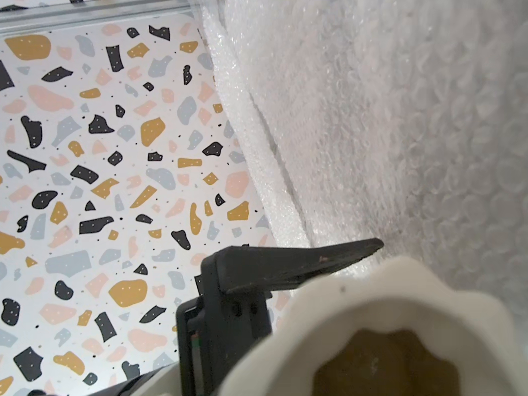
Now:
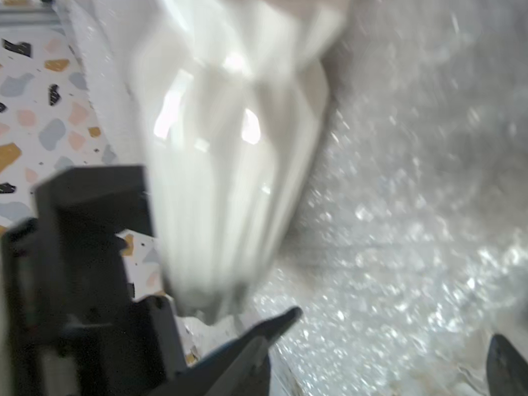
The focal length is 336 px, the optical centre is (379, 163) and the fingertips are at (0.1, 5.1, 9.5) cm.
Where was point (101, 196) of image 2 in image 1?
[254, 283]
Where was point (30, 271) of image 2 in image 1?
[199, 352]
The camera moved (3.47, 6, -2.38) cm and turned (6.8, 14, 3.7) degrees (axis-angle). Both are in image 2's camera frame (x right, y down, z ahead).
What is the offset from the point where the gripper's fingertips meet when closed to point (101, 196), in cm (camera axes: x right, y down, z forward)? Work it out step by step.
Same point in image 1: (254, 283)
Lens distortion: small
Without the rotation = (254, 283) rotated by (-6.8, -14, -3.7) degrees = (149, 364)
Disparity in y = 364 - 196 = 168 px
Pixels from centre = 364 - 163 = 201 px
Depth = (focal length * move down - pixels from centre * move ahead) / disparity = (336 * 6 - 201 * (-2.38)) / 168 = (2016 - (-478.38)) / 168 = 2494.38 / 168 = 14.8 cm
Right of the camera ≈ -12.3 cm
Down from the camera ≈ 1.3 cm
From the fingertips = (right, down, depth) - fingertips = (-12.3, 1.3, 14.8) - (0.1, 5.1, 9.5) = (-12.4, -3.8, 5.3) cm
Would the fingertips close on that exact spot? no
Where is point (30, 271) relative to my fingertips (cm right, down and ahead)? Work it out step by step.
Same point in image 1: (199, 352)
Lens distortion: small
Without the rotation = (199, 352) rotated by (-6.8, -14, -3.7) degrees = (68, 472)
Disparity in y = 472 - 271 = 201 px
Pixels from centre = 472 - 163 = 309 px
Depth = (focal length * move down - pixels from centre * move ahead) / disparity = (336 * 6 - 309 * (-2.38)) / 201 = (2016 - (-735.42)) / 201 = 2751.42 / 201 = 13.7 cm
Right of the camera ≈ -14.3 cm
Down from the camera ≈ 4.1 cm
From the fingertips = (right, down, depth) - fingertips = (-14.3, 4.1, 13.7) - (0.1, 5.1, 9.5) = (-14.4, -1.0, 4.2) cm
Would the fingertips close on that exact spot? no
